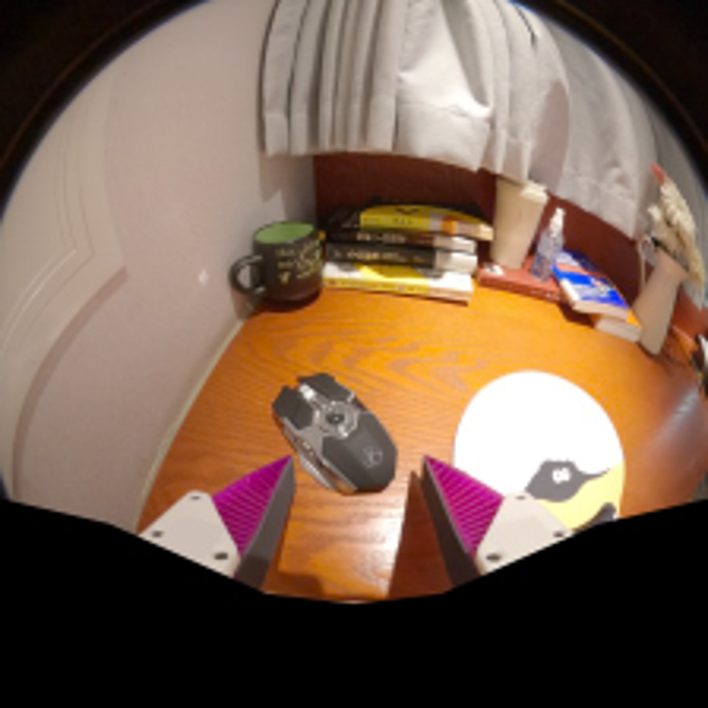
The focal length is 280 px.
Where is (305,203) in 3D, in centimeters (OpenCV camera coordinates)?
(-9.5, -28.6, 47.0)

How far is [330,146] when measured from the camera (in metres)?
0.292

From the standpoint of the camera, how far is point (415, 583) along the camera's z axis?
0.465ft

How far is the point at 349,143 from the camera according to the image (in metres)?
0.263

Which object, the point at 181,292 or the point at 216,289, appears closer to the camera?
the point at 181,292

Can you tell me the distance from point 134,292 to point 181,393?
12.1 centimetres

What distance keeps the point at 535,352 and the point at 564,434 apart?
0.406 feet

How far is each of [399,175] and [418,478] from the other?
50.7cm

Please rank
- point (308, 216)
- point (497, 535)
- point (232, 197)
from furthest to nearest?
point (308, 216), point (232, 197), point (497, 535)

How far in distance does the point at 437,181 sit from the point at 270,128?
1.086 ft

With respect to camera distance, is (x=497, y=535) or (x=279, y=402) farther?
(x=279, y=402)

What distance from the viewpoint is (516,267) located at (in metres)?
0.412

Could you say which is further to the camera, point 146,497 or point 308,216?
point 308,216

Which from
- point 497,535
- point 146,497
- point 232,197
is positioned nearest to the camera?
point 497,535

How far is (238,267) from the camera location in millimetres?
294

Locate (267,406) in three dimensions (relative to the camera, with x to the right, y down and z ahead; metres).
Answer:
(-0.085, 0.051, 0.256)

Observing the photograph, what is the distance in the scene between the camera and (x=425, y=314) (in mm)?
354

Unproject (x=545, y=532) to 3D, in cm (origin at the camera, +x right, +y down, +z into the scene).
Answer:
(6.6, 6.2, 6.1)

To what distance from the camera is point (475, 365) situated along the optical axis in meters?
0.291

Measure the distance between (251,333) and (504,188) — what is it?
0.433 metres

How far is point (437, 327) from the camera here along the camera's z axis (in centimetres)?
33.6

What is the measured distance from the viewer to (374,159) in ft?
1.423

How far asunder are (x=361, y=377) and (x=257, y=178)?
29.4 cm
